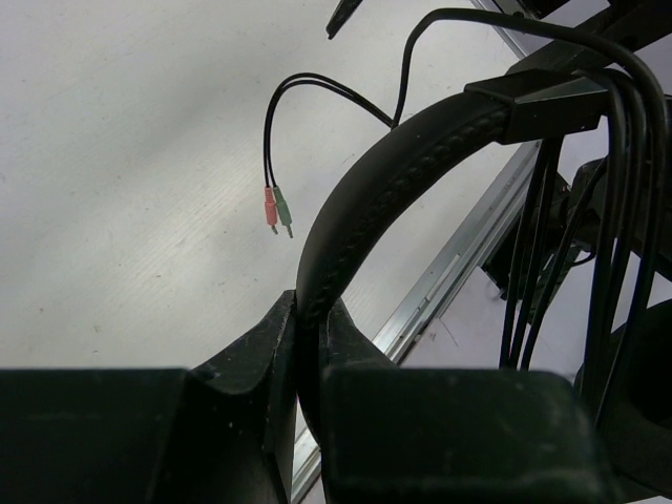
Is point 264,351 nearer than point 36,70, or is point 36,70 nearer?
point 264,351

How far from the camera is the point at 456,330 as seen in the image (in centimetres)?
48.1

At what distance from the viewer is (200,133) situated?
415 mm

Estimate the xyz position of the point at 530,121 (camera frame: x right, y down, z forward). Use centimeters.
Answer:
(4.9, -3.2, 9.8)

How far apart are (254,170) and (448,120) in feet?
1.16

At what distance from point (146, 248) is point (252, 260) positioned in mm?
98

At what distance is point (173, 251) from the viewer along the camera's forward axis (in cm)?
38.6

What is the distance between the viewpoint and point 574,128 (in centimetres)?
10.2

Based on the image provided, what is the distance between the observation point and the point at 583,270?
580mm

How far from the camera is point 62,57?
0.38 meters

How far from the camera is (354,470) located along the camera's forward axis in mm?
28

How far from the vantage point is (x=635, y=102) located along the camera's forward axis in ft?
0.32

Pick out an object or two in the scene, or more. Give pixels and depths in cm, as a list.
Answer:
- padded headband [404, 163]: 9.8 cm
- green plug [281, 209]: 43.1 cm

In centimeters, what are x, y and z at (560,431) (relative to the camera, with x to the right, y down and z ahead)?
(1.7, 1.3, 3.0)

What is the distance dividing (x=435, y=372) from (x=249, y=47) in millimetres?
493

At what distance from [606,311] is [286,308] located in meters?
0.09

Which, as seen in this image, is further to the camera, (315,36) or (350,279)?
(315,36)

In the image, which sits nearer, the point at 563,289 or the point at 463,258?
the point at 463,258
